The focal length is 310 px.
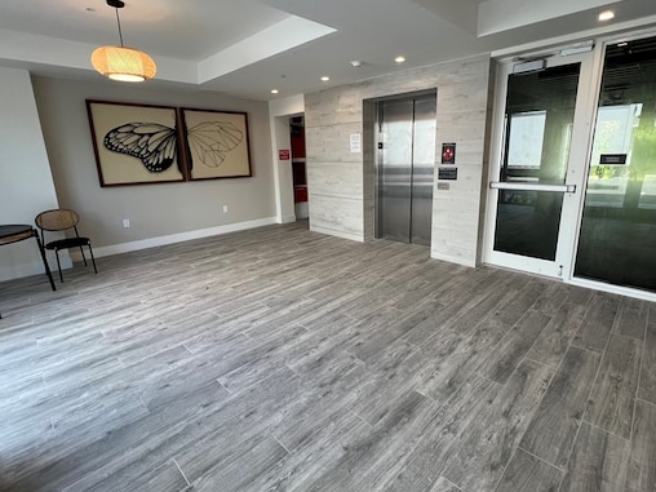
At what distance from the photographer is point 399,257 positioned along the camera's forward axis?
4.52 meters

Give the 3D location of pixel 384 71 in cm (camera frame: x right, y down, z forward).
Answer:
(80, -245, 421)

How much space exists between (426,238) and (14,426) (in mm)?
4668

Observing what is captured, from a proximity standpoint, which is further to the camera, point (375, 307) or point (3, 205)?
point (3, 205)

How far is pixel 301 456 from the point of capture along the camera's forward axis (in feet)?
5.51

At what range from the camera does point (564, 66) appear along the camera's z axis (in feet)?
10.0

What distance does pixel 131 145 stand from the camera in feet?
16.5

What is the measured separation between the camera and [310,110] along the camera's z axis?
18.1 feet

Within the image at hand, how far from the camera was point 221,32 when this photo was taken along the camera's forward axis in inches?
143

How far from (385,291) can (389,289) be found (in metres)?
0.06

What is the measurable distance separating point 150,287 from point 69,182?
228 cm

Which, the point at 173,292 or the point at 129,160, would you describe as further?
the point at 129,160

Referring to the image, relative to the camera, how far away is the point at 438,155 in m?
4.08

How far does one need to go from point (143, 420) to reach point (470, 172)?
3.94 metres

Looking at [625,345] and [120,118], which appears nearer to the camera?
[625,345]

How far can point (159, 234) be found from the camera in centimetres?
565

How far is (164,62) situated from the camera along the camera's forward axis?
454 centimetres

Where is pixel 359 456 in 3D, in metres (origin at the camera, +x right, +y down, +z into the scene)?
(0.17, 1.07, 1.66)

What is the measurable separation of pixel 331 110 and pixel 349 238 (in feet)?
7.25

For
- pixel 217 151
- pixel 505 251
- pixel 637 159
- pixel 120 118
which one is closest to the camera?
pixel 637 159

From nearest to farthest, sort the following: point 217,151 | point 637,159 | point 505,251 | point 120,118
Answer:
point 637,159 < point 505,251 < point 120,118 < point 217,151

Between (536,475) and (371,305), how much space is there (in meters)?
1.83

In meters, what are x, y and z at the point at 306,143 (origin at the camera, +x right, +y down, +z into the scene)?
(-0.38, -1.91, 5.72)
